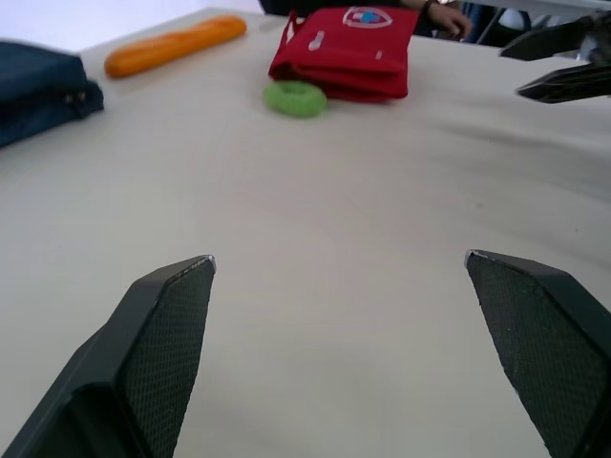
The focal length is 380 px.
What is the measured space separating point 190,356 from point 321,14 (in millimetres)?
515

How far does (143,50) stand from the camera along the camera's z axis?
1.619 ft

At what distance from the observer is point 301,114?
40.7cm

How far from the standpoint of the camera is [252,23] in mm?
727

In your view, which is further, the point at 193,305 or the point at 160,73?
the point at 160,73

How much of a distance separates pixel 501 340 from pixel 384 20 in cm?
48.8

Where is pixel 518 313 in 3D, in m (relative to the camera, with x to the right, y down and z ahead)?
(0.045, 0.018, 0.079)

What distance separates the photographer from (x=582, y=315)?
64 millimetres

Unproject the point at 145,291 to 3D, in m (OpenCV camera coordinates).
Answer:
(-0.031, 0.012, 0.072)

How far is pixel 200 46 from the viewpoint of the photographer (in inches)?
22.48

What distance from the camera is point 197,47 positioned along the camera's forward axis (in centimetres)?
56.6

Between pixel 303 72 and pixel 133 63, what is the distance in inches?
9.15

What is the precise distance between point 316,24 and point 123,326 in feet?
1.616

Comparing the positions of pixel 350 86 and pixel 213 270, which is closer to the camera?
pixel 213 270

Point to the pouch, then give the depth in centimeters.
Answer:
(348,38), 43.5 centimeters

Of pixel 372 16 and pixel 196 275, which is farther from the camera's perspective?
pixel 372 16

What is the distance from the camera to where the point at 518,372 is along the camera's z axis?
0.257 ft

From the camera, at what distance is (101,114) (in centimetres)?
41.2
